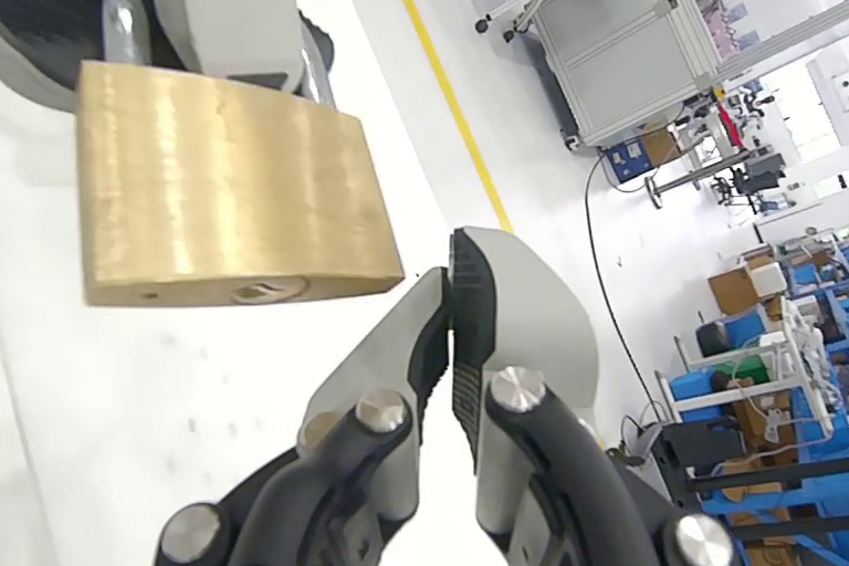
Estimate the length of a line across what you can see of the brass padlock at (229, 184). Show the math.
Physical size ≈ 4.3 cm
Edge pixels: (77, 184), (379, 184)
Apparent size = 379 - 77 = 302 px
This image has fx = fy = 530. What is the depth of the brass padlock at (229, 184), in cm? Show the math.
Distance from the camera = focal length · physical size / apparent size = 530 · 4.3 / 302 = 7.5 cm
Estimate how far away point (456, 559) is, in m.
0.407
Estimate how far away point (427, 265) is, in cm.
50.6
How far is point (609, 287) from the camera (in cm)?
305.2
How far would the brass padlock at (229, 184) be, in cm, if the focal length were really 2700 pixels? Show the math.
Distance from the camera = focal length · physical size / apparent size = 2700 · 4.3 / 302 = 38.4 cm
